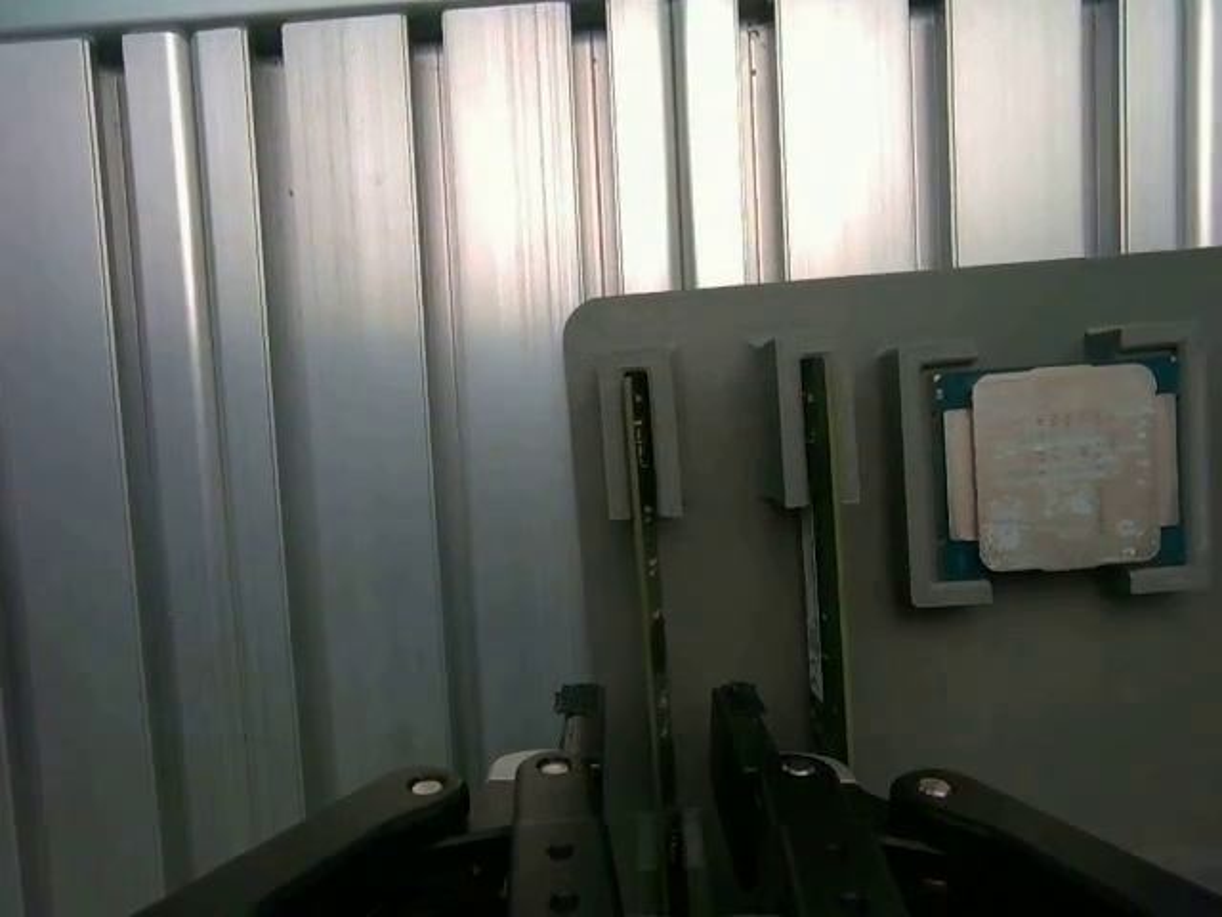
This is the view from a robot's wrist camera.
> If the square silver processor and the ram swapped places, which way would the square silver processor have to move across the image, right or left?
left
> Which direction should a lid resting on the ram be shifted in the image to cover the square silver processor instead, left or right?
right
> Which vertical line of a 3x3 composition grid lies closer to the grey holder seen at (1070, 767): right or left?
right
